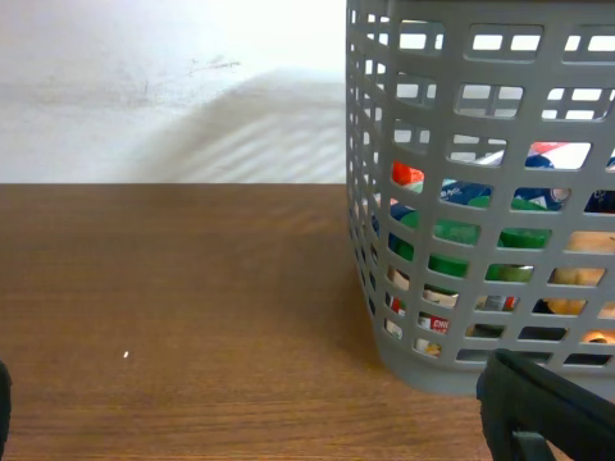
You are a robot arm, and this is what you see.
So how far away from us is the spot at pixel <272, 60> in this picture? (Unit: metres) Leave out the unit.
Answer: 0.545
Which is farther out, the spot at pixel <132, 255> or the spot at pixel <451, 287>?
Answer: spot at pixel <132, 255>
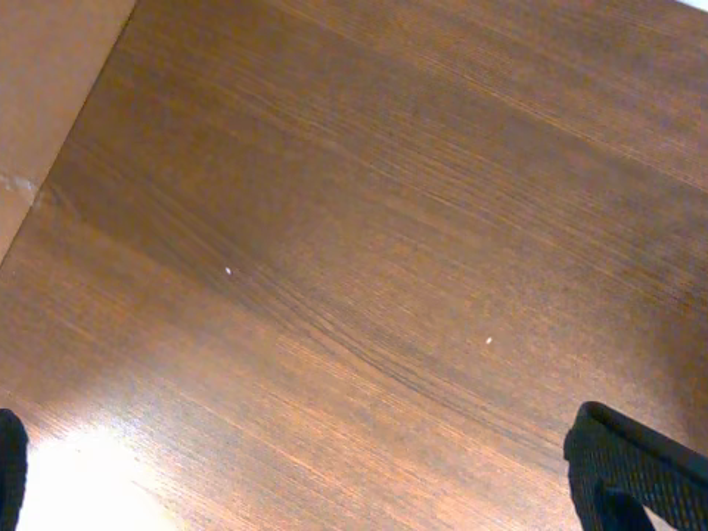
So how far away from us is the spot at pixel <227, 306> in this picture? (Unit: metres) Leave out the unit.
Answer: 0.447
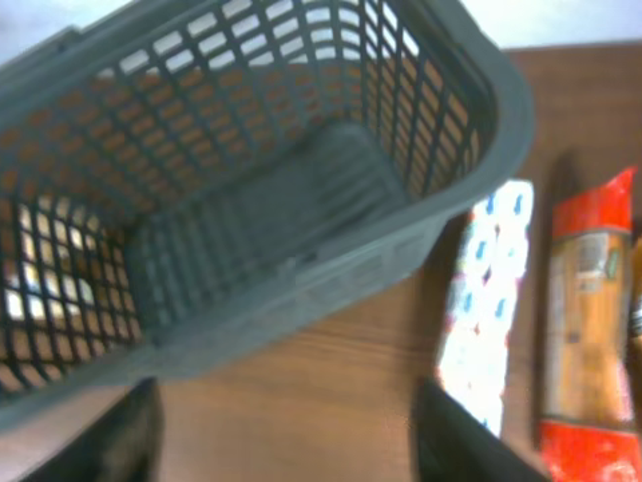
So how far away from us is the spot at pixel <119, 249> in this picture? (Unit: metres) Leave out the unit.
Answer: 0.558
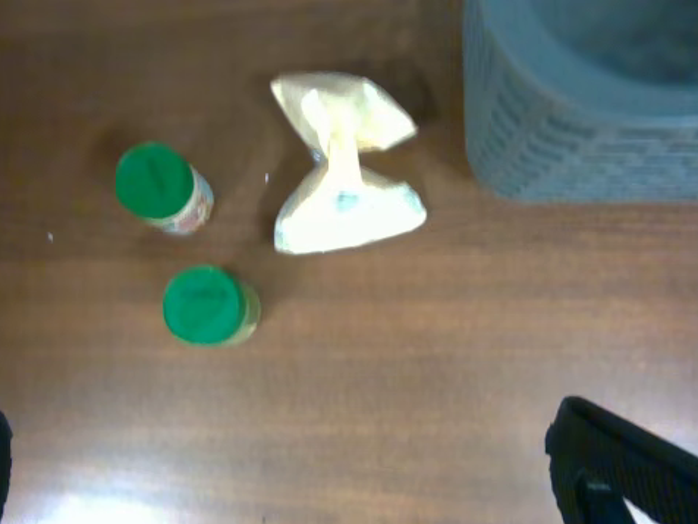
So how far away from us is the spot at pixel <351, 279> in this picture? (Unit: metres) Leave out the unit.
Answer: 0.462
